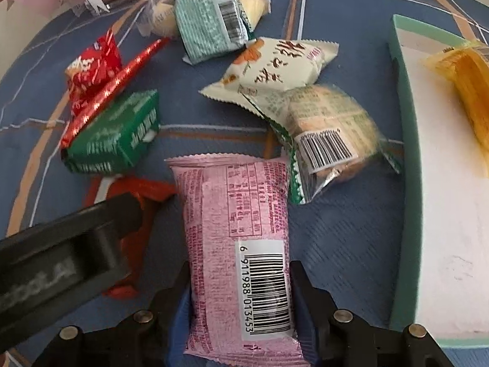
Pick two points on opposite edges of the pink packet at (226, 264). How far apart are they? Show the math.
Physical span ≈ 3.7 cm
Edge pixels: (191, 268), (288, 258)
Apparent span = √((288 - 191)² + (268 - 258)²) = 98 px
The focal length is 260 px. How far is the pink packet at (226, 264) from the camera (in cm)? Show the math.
Depth = focal length · physical span / apparent span = 260 · 3.7 / 98 = 9.8 cm
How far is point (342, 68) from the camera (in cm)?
16.4
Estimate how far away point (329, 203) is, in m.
0.133
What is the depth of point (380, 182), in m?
0.131
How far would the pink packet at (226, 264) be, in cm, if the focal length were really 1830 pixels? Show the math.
Depth = focal length · physical span / apparent span = 1830 · 3.7 / 98 = 69.1 cm
